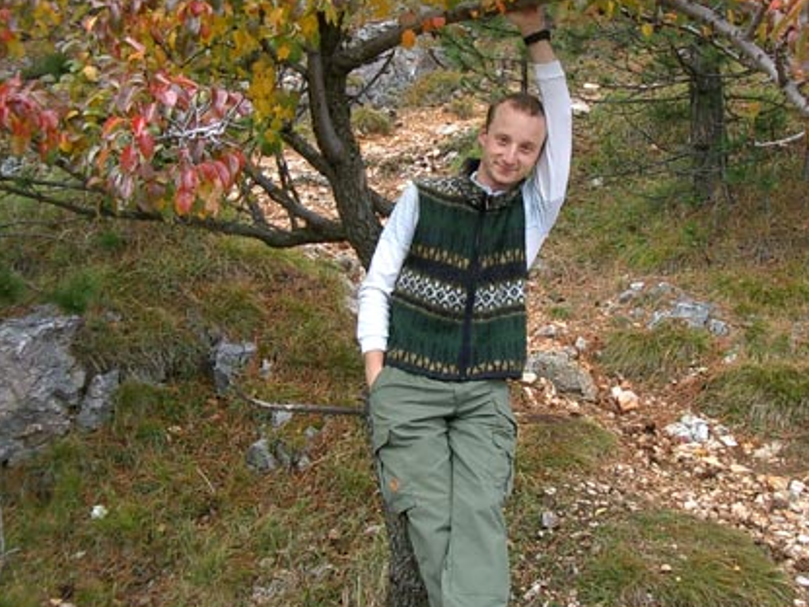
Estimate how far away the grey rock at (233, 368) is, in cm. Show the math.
Edges: (251, 342), (219, 393)
Actual size ≈ 24.7 cm
Size in the image = √((251 - 219)² + (393 - 342)²) = 60 px
Focal length ≈ 1050 px
Depth = focal length × actual size / size in the image = 1050 × 24.7 / 60 = 432.2 cm
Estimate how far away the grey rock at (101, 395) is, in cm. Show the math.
Edges: (109, 370), (89, 430)
Actual size ≈ 24.3 cm
Size in the image = √((109 - 89)² + (430 - 370)²) = 63 px
Depth = focal length × actual size / size in the image = 1050 × 24.3 / 63 = 405.0 cm
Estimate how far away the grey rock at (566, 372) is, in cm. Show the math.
Edges: (531, 353), (595, 397)
Actual size ≈ 34.4 cm
Size in the image = √((595 - 531)² + (397 - 353)²) = 78 px
Depth = focal length × actual size / size in the image = 1050 × 34.4 / 78 = 463.1 cm
